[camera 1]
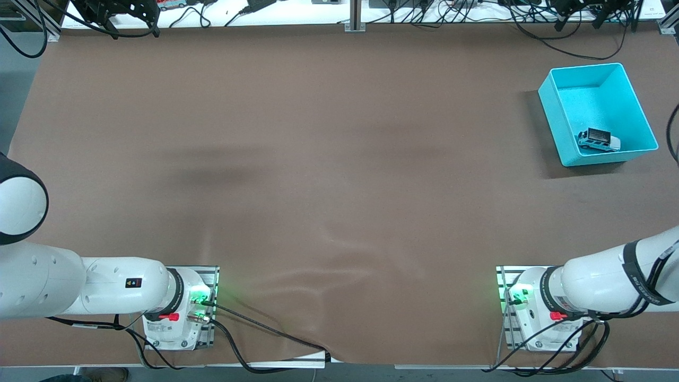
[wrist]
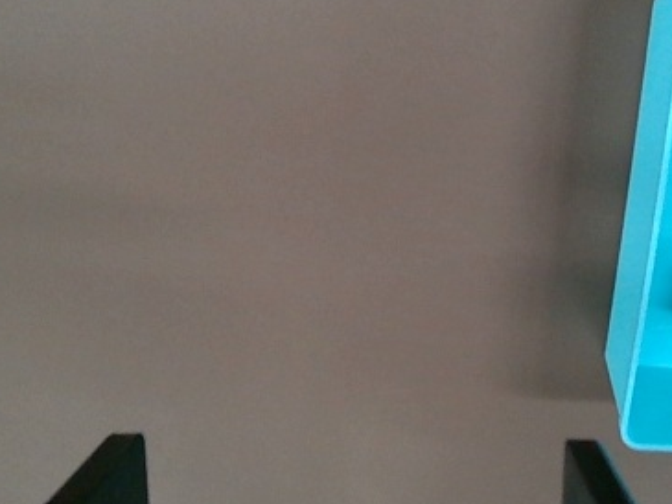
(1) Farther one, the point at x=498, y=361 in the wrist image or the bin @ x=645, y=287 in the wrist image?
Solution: Probably the point at x=498, y=361 in the wrist image.
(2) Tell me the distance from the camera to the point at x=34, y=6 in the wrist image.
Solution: Estimated at 54.2 cm.
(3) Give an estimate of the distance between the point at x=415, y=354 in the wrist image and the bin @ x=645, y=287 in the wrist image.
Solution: That's roughly 22.3 cm.
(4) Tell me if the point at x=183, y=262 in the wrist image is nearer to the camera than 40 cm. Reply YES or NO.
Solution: NO.
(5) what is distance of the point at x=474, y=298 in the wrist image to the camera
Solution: It's 57.5 cm away.
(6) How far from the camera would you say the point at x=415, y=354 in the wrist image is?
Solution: The camera is 59.9 cm from the point at x=415, y=354 in the wrist image.
